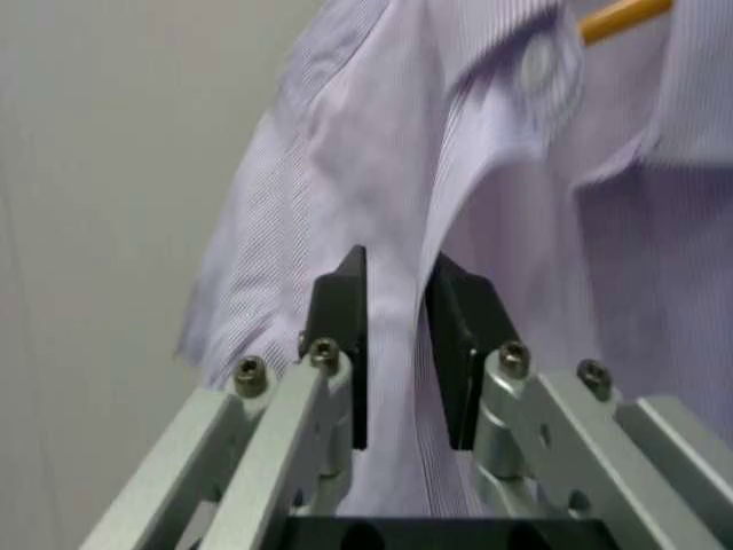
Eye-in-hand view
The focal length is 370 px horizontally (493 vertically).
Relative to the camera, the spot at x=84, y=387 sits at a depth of 35.9 cm.
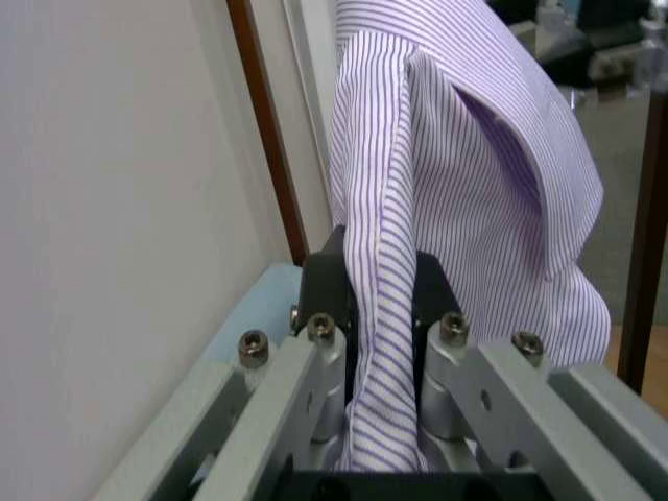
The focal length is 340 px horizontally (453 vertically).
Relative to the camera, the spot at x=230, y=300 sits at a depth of 70.8 cm.
